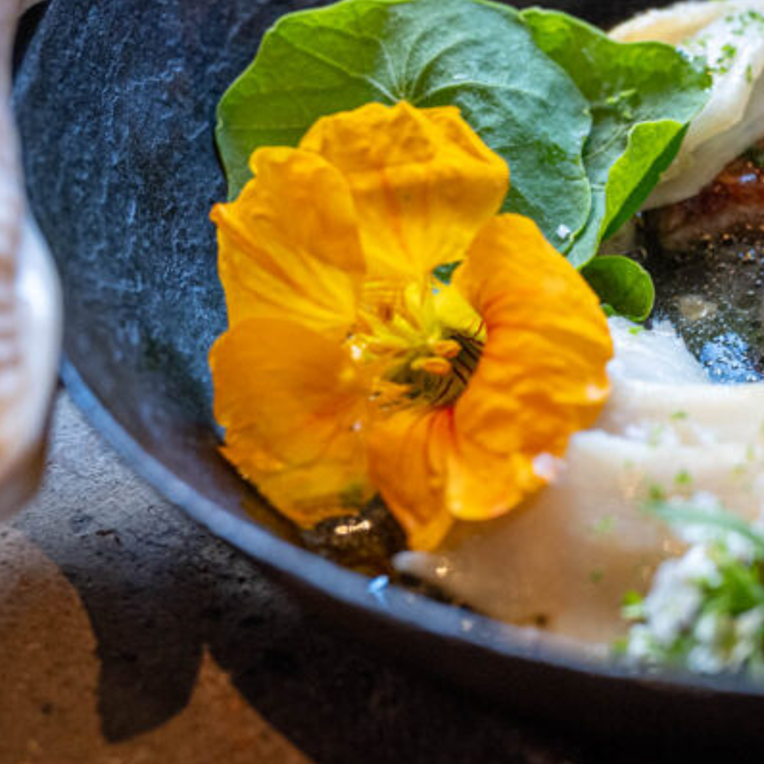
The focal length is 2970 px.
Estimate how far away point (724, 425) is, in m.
0.356
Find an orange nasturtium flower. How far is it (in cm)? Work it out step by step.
Pixel: (396, 329)
Edge pixels: (321, 119), (467, 517)
Size in pixels = √((467 − 321)² + (517 − 119)²) = 424 px
Physical size ≈ 5.1 cm
Distance from the camera = focal length × physical size ÷ size in pixels = 2970 × 5.1 ÷ 424 = 35.7 cm
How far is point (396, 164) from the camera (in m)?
0.368
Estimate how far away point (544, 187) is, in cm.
39.0
